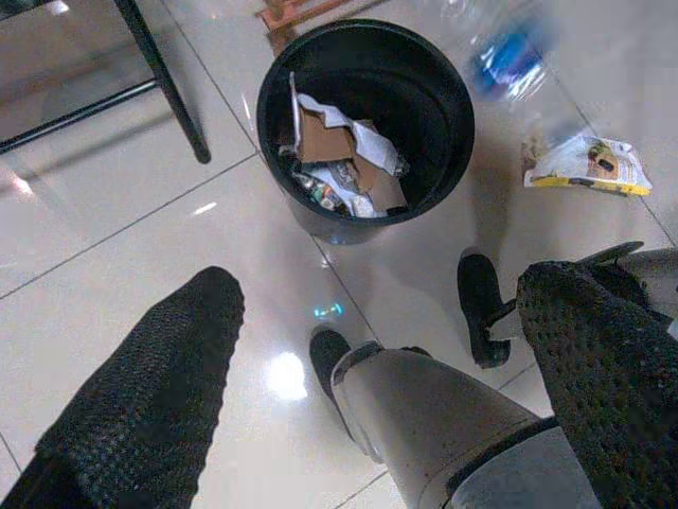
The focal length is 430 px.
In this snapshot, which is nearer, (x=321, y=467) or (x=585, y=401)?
(x=585, y=401)

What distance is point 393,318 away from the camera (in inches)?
27.54

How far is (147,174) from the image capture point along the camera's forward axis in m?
0.683

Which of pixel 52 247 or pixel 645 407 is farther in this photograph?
pixel 52 247

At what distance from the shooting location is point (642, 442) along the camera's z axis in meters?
0.061

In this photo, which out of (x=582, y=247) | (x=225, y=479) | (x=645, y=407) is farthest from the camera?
(x=582, y=247)

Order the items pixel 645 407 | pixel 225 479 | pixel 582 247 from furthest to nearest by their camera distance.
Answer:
pixel 582 247 > pixel 225 479 > pixel 645 407

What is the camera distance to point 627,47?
2.676 ft

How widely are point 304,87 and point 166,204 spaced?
0.288 meters

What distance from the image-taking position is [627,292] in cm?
40.3

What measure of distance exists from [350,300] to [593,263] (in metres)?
0.357

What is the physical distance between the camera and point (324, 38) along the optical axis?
520 mm

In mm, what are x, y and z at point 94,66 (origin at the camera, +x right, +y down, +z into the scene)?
(-401, -308, 692)

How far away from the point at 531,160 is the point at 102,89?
732 mm

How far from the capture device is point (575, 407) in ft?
0.251

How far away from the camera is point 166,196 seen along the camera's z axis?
0.682 metres

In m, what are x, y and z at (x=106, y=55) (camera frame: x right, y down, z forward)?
(-0.384, -0.327, 0.696)

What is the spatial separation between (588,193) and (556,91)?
0.649 feet

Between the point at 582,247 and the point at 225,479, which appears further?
the point at 582,247

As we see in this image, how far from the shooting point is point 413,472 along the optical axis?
182 mm

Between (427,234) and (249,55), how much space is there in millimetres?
427

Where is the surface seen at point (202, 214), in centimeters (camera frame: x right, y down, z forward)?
(-22.1, -6.6, 68.4)

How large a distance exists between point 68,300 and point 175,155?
277mm
